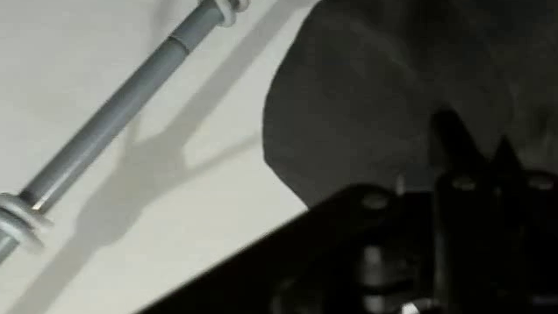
How far do you reckon point (0, 300) is from point (37, 276) (cm)?
=> 3.8 cm
How far is point (123, 141) away from point (396, 73) (cm)?
=> 64.4 cm
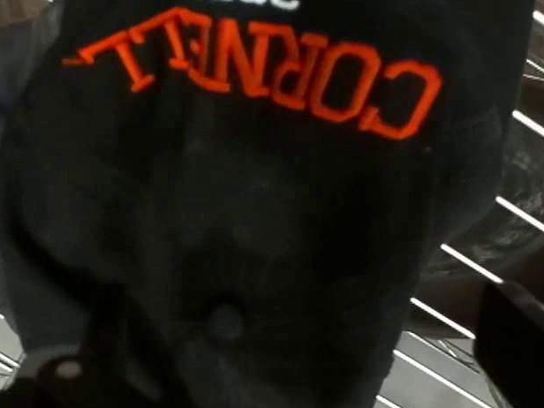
How far do you reckon point (197, 219) is from point (334, 156) (cm)?
=> 4.4 cm
How far is point (327, 7) away from point (375, 284) (cm)?
=> 8.0 cm
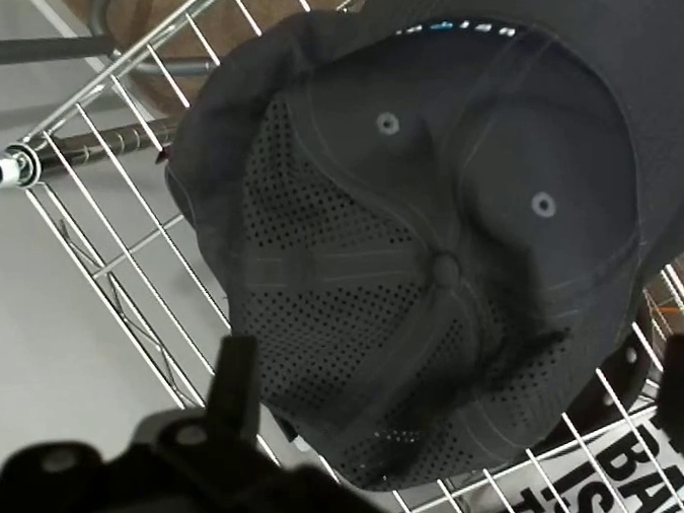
How far do you reckon point (478, 93) is from point (609, 32) (cm)?
=> 5.9 cm
How far is point (287, 375) away from point (276, 194) (cm)?
=> 9.0 cm
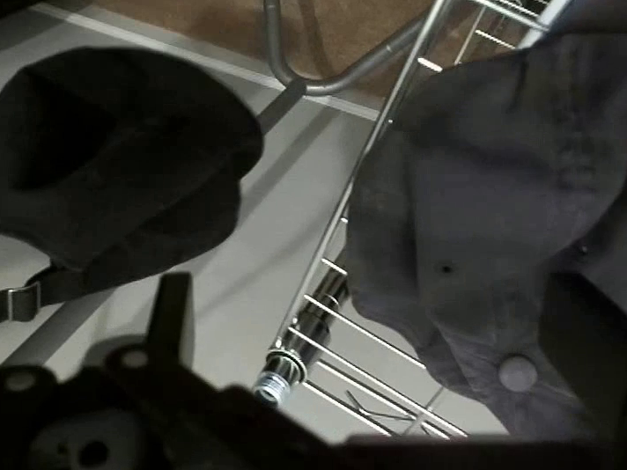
How far do you reckon point (105, 378) is from point (623, 431) (cm)?
=> 8.0 cm
How far is point (453, 179) away from point (271, 254) (cm)?
=> 73.5 cm
